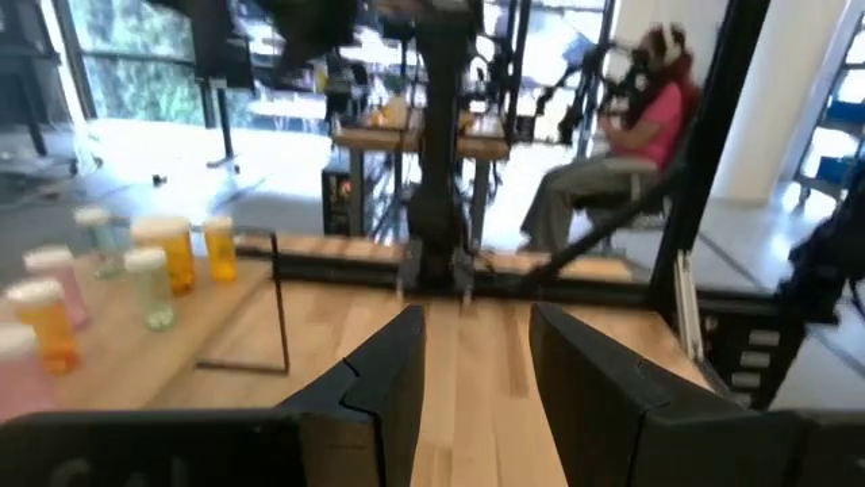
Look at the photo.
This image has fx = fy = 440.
Am I, at my fingertips, closer than 400 mm to the small bottle at [145, 259]? -> yes
Depth to the pink bottle at [49, 261], please. A rough figure will do. -> 312 mm
For the next grasp on the pink bottle at [49, 261], shift left or shift right? -> left
